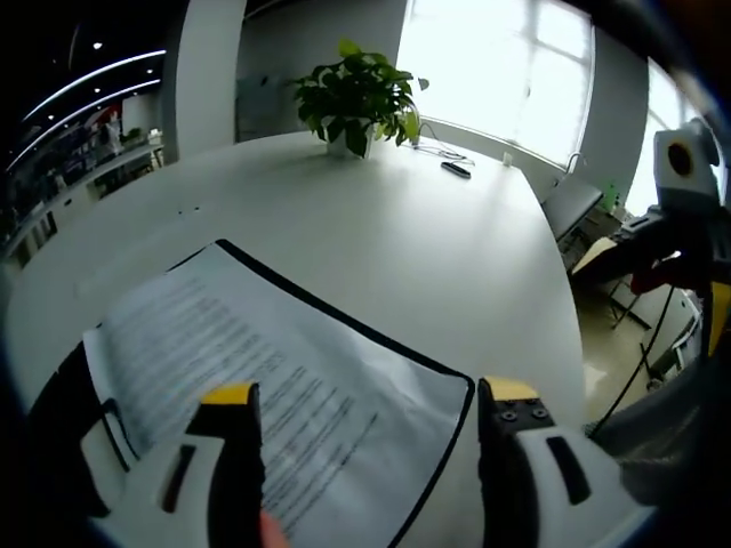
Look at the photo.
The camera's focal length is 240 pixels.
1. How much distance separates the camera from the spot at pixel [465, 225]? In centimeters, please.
37.7 cm
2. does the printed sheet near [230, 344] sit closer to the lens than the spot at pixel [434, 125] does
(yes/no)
yes
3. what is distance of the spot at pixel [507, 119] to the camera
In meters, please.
1.520 m
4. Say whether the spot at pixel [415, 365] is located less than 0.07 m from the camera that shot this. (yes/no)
no
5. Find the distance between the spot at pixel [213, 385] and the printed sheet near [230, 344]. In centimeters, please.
3.6 cm
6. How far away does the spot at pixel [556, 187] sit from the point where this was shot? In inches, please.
32.2 in
